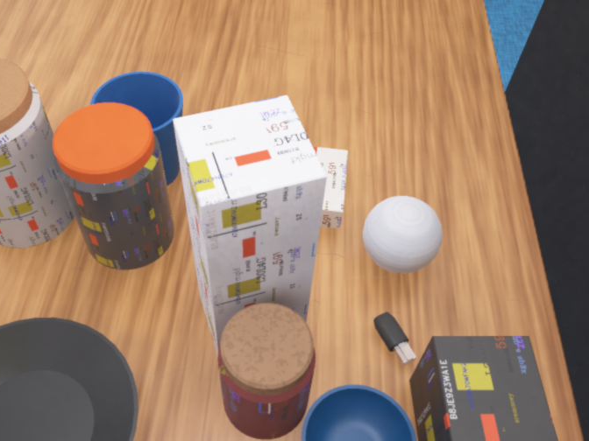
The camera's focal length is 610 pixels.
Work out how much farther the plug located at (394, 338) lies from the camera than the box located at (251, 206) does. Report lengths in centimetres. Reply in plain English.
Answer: Depth-wise, the plug located at (394, 338) exceeds the box located at (251, 206) by 16.0 centimetres.
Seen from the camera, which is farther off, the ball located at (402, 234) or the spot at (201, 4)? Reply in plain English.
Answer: In this photo, of the ball located at (402, 234) and the spot at (201, 4), the more distant one is the spot at (201, 4).
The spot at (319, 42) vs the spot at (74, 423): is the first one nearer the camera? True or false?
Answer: False.
